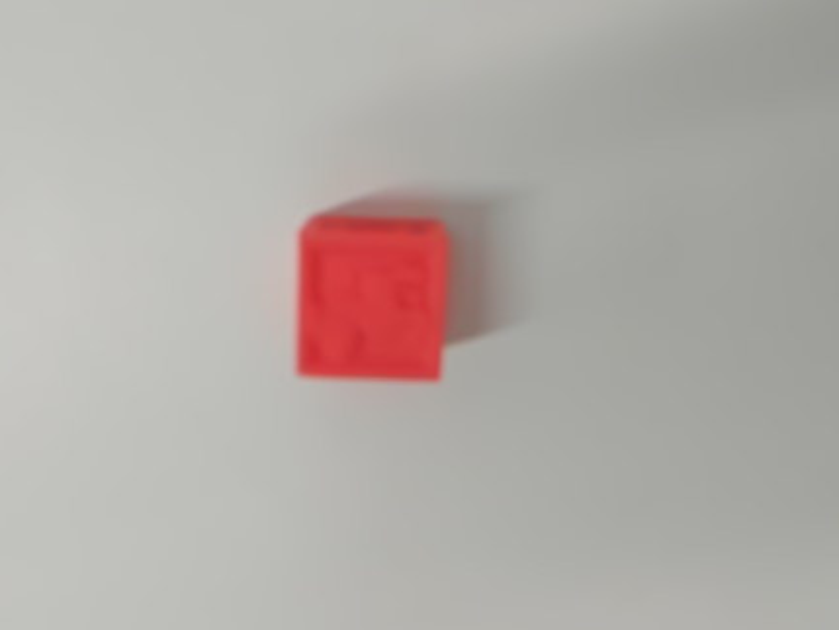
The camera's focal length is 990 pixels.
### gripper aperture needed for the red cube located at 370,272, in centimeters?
5.2 cm

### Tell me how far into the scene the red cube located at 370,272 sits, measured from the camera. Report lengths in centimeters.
35.6 cm

